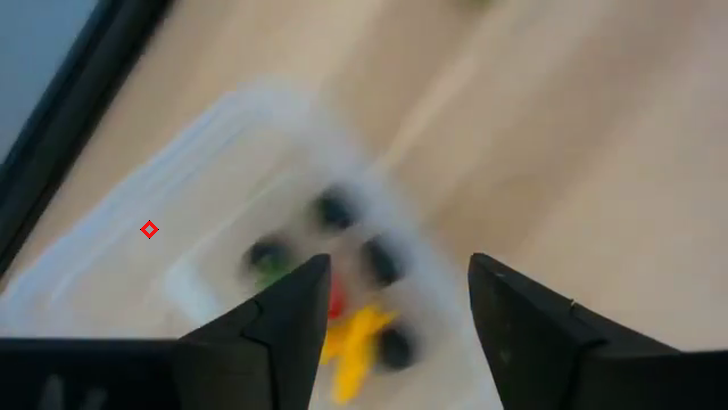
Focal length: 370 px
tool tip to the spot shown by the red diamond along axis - 10.4cm
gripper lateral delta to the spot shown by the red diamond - 14.1cm to the left
